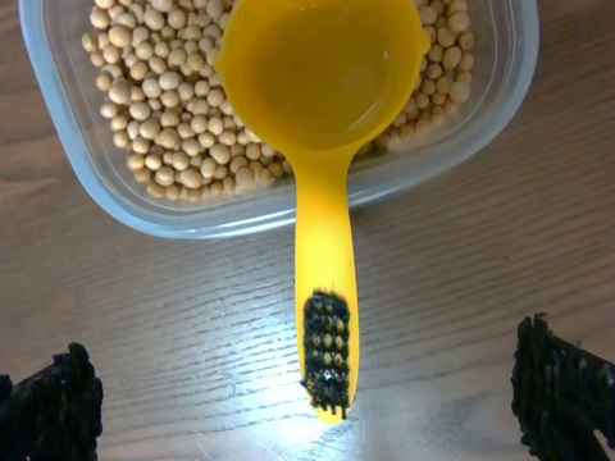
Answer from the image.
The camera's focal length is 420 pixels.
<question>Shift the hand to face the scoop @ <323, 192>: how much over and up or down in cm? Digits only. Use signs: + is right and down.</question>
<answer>(1.0, -2.4)</answer>
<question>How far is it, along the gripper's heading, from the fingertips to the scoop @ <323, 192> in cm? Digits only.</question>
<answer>5.9</answer>
